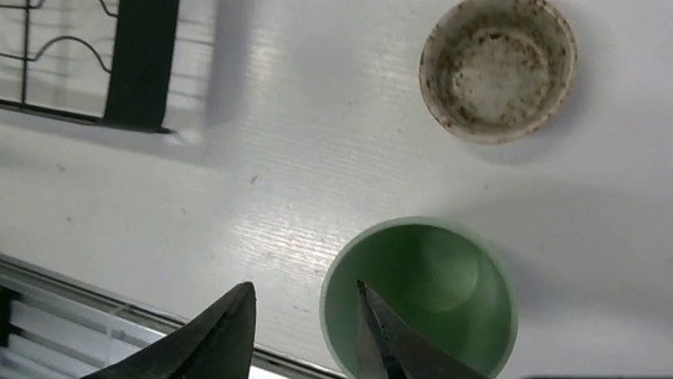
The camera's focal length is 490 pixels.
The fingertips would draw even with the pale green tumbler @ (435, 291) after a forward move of eight centimetres.
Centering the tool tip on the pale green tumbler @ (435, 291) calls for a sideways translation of seven centimetres right.
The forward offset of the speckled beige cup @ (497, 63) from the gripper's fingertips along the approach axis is sixteen centimetres.
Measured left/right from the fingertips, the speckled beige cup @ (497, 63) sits ten centimetres right.
